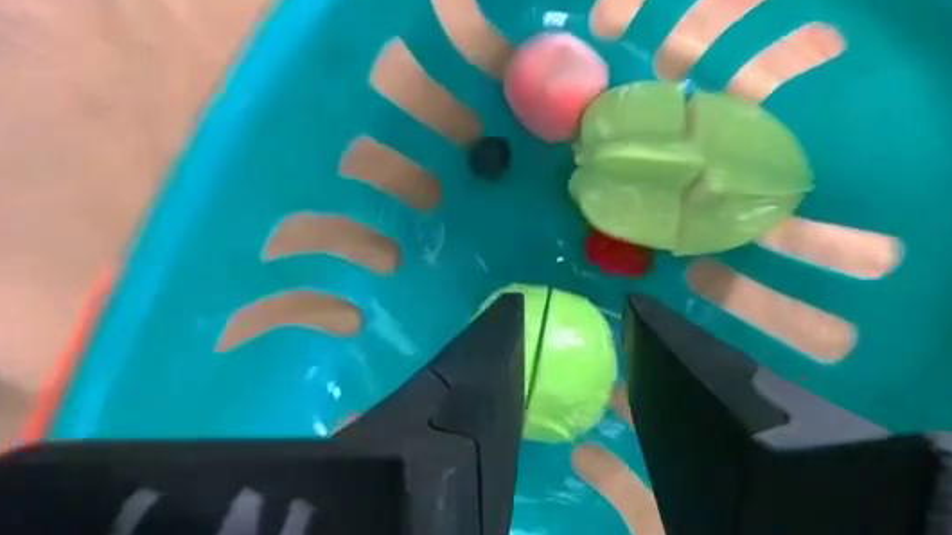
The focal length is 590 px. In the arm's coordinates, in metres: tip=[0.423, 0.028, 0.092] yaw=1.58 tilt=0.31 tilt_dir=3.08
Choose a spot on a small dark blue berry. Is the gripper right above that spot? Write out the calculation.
Small dark blue berry: pixel (491, 146)
Spot straight below the gripper: (549, 253)
Gap right in the image ~ -0.021 m
Gap up in the image ~ 0.037 m
Image right, in the arm's axes = (cos(yaw), sin(yaw)) = (cos(1.58), sin(1.58)) = (-0.009, 1.000)
Image up, in the arm's axes = (-sin(yaw), cos(yaw)) = (-1.000, -0.009)
Move = gap right * image right + gap up * image up = -0.021 * (-0.009, 1.000) + 0.037 * (-1.000, -0.009) = (-0.037, -0.021) m
Target = tip + move = (0.423, 0.028) + (-0.037, -0.021) = (0.386, 0.007) m
Length of the move = sqrt((-0.037)**2 + (-0.021)**2) = 0.043 m
Lined up (within 0.02 m)? 0.043 >= 0.02, so no
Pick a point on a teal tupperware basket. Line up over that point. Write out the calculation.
Teal tupperware basket: pixel (934, 117)
Spot straight below the gripper: (549, 253)
Gap right in the image ~ 0.097 m
Gap up in the image ~ 0.042 m
Image right, in the arm's axes = (cos(yaw), sin(yaw)) = (cos(1.58), sin(1.58)) = (-0.009, 1.000)
Image up, in the arm's axes = (-sin(yaw), cos(yaw)) = (-1.000, -0.009)
Move = gap right * image right + gap up * image up = 0.097 * (-0.009, 1.000) + 0.042 * (-1.000, -0.009) = (-0.043, 0.097) m
Target = tip + move = (0.423, 0.028) + (-0.043, 0.097) = (0.380, 0.125) m
Length of the move = sqrt((-0.043)**2 + 0.097**2) = 0.106 m
Lined up to begin with (within 0.02 m)? 0.106 >= 0.02, so no
